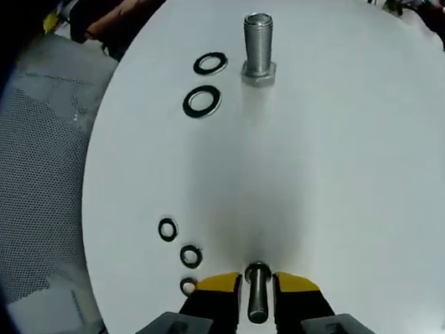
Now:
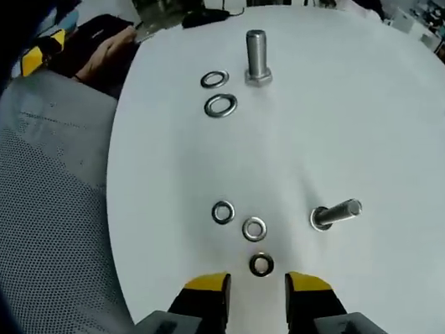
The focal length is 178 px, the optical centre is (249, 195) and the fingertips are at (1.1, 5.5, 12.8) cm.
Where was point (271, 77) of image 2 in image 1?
[273, 78]
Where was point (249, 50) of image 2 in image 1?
[247, 41]
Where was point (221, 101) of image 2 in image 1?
[205, 96]
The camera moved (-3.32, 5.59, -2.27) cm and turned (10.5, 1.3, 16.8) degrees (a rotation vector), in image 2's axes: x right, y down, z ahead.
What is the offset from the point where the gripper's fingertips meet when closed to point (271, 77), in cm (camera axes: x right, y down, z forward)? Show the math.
Same point in image 1: (273, 78)
Lens distortion: too large to triangulate
Depth: about 17.0 cm
Right of the camera: about 2.5 cm
Down from the camera: about -13.5 cm
Offset = (right, down, depth) - fingertips = (2.5, -13.5, 17.0) - (1.1, 5.5, 12.8) = (1.4, -19.0, 4.2) cm
Between the fingers? no
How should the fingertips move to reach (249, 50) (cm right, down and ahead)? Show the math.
Same point in image 1: (247, 41)
Lens distortion: too large to triangulate
Depth: about 13.4 cm
Right of the camera: about -0.1 cm
Down from the camera: about -14.5 cm
Offset = (right, down, depth) - fingertips = (-0.1, -14.5, 13.4) - (1.1, 5.5, 12.8) = (-1.2, -20.0, 0.6) cm
Between the fingers? no
